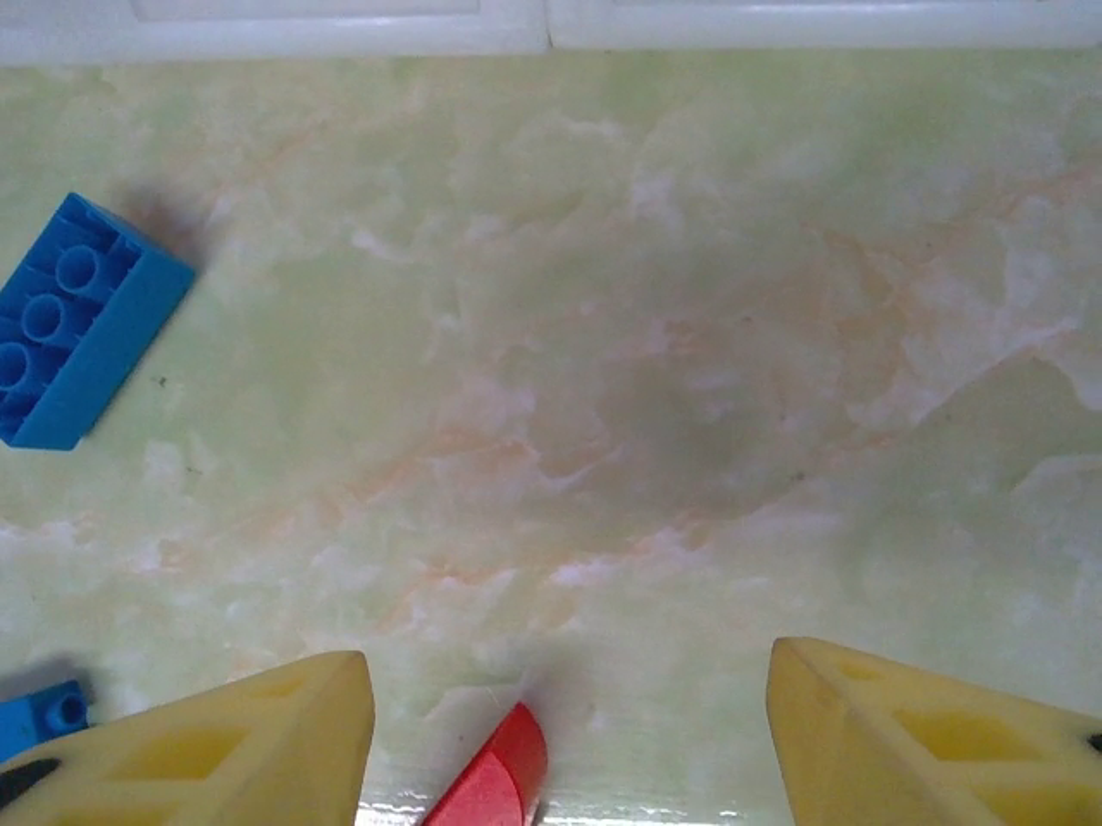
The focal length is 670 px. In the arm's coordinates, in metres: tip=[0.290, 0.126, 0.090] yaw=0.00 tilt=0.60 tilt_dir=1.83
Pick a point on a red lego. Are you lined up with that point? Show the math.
Red lego: pixel (491, 783)
Going straight down, the gripper lands at: (620, 601)
Error right in the image ≈ -0.025 m
Error up in the image ≈ -0.033 m
Image right, in the arm's axes = (cos(yaw), sin(yaw)) = (cos(0.00), sin(0.00)) = (1.000, 0.000)
Image up, in the arm's axes = (-sin(yaw), cos(yaw)) = (0.000, 1.000)
Move = error right × image right + error up × image up = -0.025 × (1.000, 0.000) + (-0.033) × (0.000, 1.000) = (-0.025, -0.033) m
Goal = tip + move = (0.290, 0.126) + (-0.025, -0.033) = (0.265, 0.093) m
Length of the move = √((-0.025)² + (-0.033)²) = 0.041 m
Lined up (within 0.02 m)? 0.041 ≥ 0.02, so no
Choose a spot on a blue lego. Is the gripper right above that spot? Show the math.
Blue lego: pixel (80, 317)
Going straight down, the gripper lands at: (620, 601)
Error right in the image ≈ -0.142 m
Error up in the image ≈ 0.078 m
Image right, in the arm's axes = (cos(yaw), sin(yaw)) = (cos(0.00), sin(0.00)) = (1.000, 0.000)
Image up, in the arm's axes = (-sin(yaw), cos(yaw)) = (0.000, 1.000)
Move = error right × image right + error up × image up = -0.142 × (1.000, 0.000) + 0.078 × (0.000, 1.000) = (-0.142, 0.078) m
Goal = tip + move = (0.290, 0.126) + (-0.142, 0.078) = (0.148, 0.204) m
Length of the move = √((-0.142)² + 0.078²) = 0.162 m
Lined up (within 0.02 m)? 0.162 ≥ 0.02, so no
